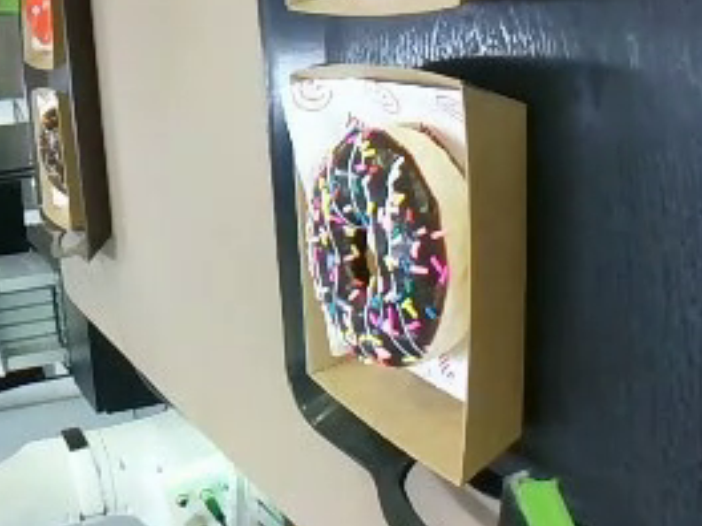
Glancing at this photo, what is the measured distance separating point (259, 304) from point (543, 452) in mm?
289

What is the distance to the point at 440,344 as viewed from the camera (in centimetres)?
34.2

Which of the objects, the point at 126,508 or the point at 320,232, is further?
the point at 126,508

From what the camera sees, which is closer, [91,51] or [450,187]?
[450,187]

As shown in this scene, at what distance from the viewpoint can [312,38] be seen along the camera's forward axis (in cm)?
45.2

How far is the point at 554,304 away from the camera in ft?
1.098

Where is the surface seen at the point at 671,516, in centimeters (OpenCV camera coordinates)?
(10.5, 8.1, 29.6)

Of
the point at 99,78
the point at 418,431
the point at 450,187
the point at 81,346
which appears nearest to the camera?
the point at 450,187

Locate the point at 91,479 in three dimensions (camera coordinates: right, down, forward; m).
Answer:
(-0.298, 0.255, 1.079)

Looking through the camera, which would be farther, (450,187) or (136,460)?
(136,460)

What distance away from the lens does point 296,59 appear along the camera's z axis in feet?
1.511

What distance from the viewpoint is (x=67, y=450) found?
3.561 ft

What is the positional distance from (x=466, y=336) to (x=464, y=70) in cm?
10.1

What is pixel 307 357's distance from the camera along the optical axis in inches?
17.55

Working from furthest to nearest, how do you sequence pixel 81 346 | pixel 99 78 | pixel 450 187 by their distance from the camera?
pixel 81 346, pixel 99 78, pixel 450 187

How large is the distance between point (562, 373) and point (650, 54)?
0.390ft

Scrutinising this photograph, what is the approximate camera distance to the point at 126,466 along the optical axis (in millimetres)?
1093

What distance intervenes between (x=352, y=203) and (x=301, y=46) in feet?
0.389

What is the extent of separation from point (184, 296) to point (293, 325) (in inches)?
10.87

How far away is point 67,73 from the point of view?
887 millimetres

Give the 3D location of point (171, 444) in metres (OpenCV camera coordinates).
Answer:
(-0.210, 0.217, 1.119)

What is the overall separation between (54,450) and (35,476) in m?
0.047

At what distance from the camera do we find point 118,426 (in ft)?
3.731
